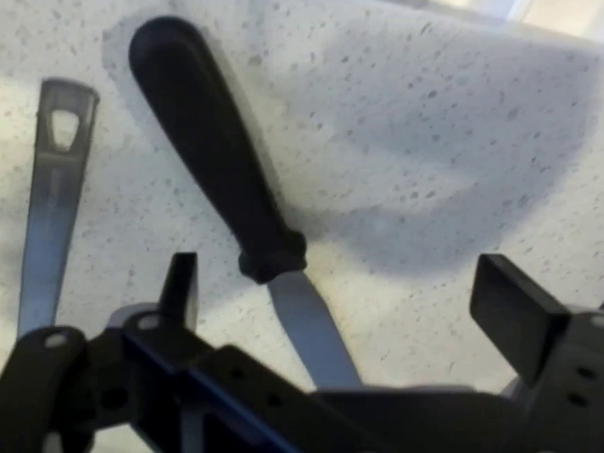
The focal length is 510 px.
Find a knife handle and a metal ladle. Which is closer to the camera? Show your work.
Knife handle: pixel (211, 136), depth ≈ 20.1 cm
Metal ladle: pixel (54, 206), depth ≈ 23.0 cm
Depths: 20.1 < 23.0
Answer: knife handle
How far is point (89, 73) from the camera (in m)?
0.20
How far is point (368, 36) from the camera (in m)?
0.20
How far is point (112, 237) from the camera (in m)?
0.24
